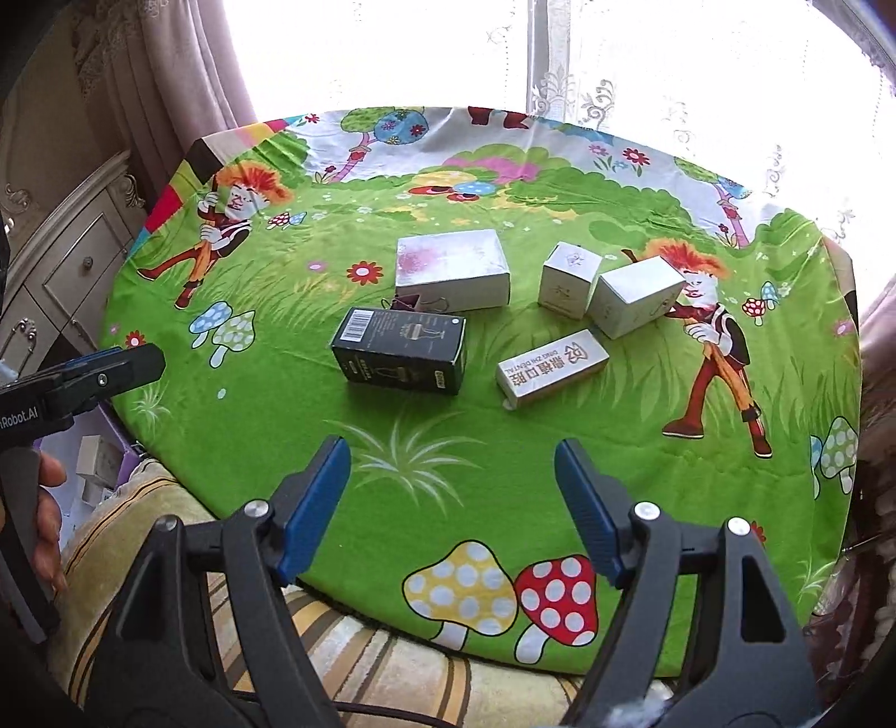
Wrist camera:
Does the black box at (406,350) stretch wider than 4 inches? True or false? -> false
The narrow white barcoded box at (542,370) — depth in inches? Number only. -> 8.8
